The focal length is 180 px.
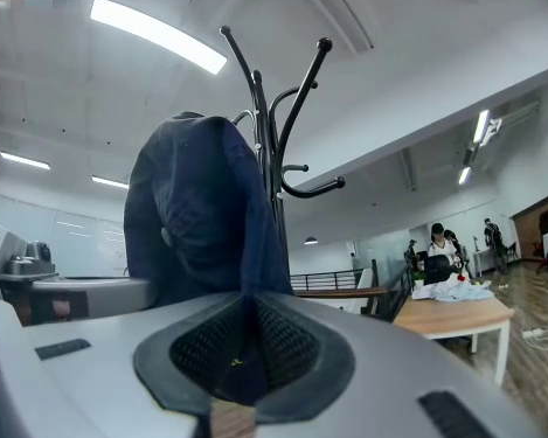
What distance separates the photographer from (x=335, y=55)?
64.59 inches

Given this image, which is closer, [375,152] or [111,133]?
[375,152]

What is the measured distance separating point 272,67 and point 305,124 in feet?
2.90

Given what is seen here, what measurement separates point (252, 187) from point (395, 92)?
2082mm

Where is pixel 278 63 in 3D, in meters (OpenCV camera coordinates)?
(0.124, -1.971, 1.796)

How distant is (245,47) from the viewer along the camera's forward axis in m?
1.55

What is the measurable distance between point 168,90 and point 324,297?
3.23 metres

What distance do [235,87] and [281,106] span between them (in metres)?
0.71

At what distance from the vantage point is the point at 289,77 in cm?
196.9

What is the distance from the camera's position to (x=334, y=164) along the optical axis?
1.75m

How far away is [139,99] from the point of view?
178.0 centimetres

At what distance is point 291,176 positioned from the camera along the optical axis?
7.035 feet

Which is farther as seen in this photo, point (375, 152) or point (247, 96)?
point (247, 96)

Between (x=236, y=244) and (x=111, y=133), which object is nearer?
(x=236, y=244)

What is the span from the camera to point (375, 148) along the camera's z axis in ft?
4.80

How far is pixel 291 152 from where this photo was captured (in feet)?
7.19

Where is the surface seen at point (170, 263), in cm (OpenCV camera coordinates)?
(-9.0, 4.0, 13.6)
